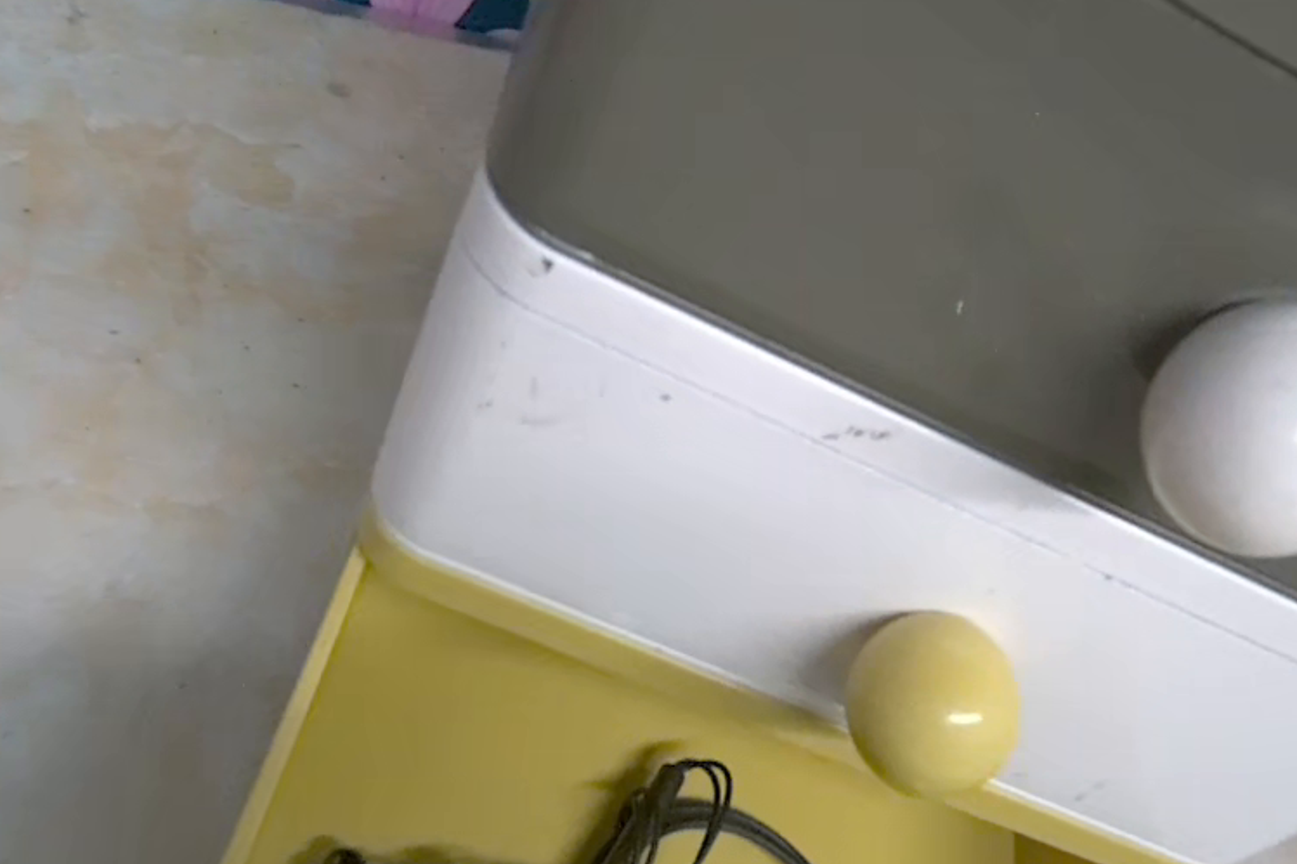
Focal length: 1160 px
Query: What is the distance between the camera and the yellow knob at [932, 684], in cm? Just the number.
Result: 18.6
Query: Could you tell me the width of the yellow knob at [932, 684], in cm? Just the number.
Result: 2.7
